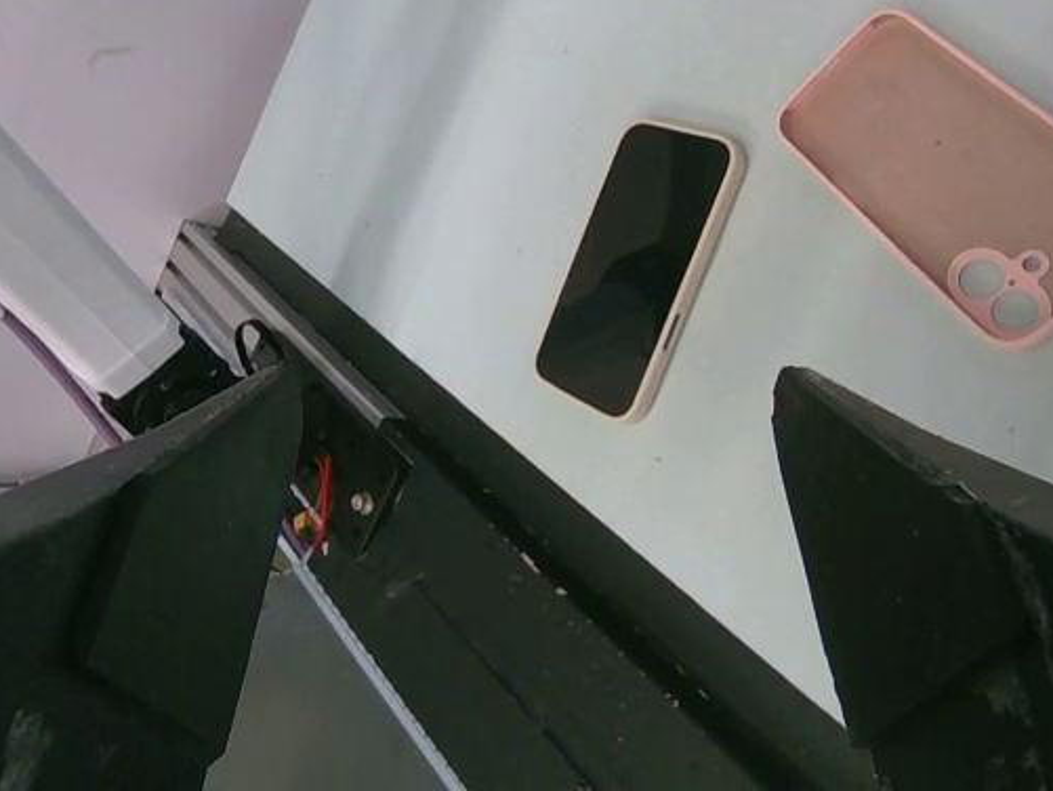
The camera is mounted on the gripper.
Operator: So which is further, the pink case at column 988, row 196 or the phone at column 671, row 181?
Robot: the phone
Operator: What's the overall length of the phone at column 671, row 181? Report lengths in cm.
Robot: 14.6 cm
